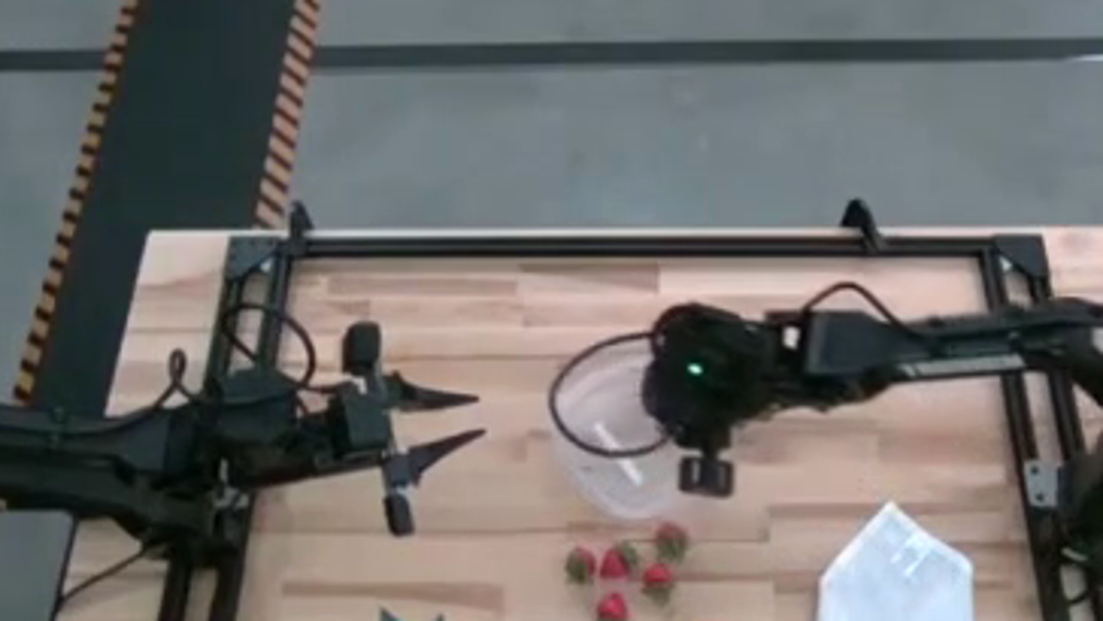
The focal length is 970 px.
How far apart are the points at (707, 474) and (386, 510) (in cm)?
29.7
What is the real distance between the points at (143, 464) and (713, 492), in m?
0.494
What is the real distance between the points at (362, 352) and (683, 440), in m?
0.316
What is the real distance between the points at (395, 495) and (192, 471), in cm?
16.3
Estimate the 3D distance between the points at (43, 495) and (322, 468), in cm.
25.7
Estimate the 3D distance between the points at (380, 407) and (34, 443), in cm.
26.7
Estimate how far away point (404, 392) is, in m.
0.833
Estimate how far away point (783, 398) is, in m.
0.794
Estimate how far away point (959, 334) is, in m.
0.731
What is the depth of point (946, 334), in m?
0.737
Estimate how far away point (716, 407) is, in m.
0.882
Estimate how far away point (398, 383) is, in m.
0.830
